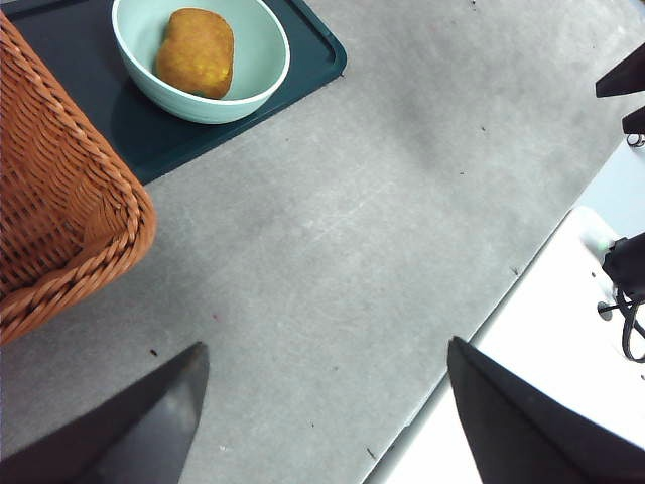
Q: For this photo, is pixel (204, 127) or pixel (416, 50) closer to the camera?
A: I'd say pixel (204, 127).
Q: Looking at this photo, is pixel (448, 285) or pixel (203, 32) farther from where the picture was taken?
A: Pixel (448, 285) is further.
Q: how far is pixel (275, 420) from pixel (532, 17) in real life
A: Roughly 608 millimeters in a straight line.
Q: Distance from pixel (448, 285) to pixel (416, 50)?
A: I'd say 264 millimeters.
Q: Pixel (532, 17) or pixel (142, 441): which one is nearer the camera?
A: Pixel (142, 441) sits closer.
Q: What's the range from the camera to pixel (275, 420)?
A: The camera is 297 millimeters from pixel (275, 420).
